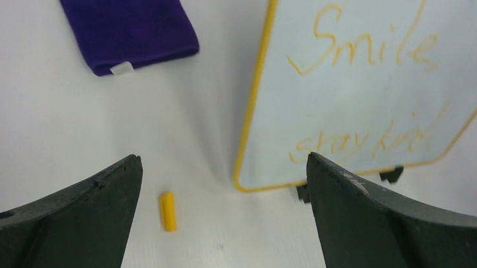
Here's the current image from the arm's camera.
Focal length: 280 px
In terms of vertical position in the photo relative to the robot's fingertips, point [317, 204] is further down.
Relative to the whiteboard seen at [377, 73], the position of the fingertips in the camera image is lower.
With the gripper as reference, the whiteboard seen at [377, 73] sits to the right.
